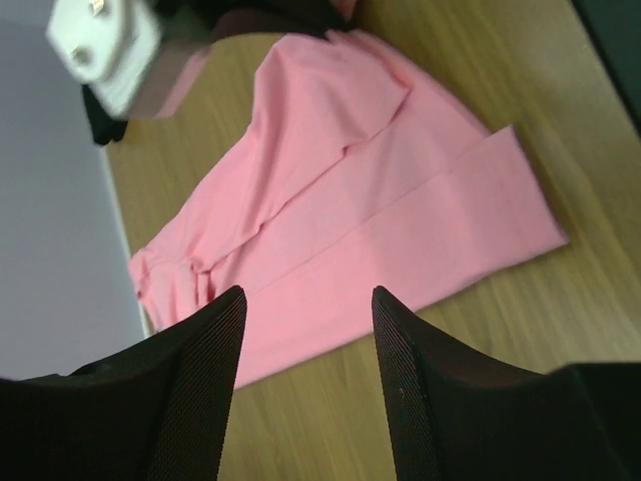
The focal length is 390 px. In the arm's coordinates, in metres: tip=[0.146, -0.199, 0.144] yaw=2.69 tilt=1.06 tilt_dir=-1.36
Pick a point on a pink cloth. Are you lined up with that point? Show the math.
Pink cloth: at (362, 180)
Going straight down, the gripper lands at: (474, 251)
Gap right in the picture ~ -0.090 m
Gap up in the picture ~ 0.044 m
Picture right, in the arm's axes = (cos(yaw), sin(yaw)) = (cos(2.69), sin(2.69)) = (-0.900, 0.436)
Picture up, in the arm's axes = (-sin(yaw), cos(yaw)) = (-0.436, -0.900)
Move = gap right * picture right + gap up * picture up = -0.090 * (-0.900, 0.436) + 0.044 * (-0.436, -0.900) = (0.062, -0.079) m
Goal = tip + move = (0.146, -0.199) + (0.062, -0.079) = (0.208, -0.278) m
Length of the move = sqrt(0.062**2 + (-0.079)**2) = 0.100 m
Lined up (within 0.02 m)? 0.100 >= 0.02, so no
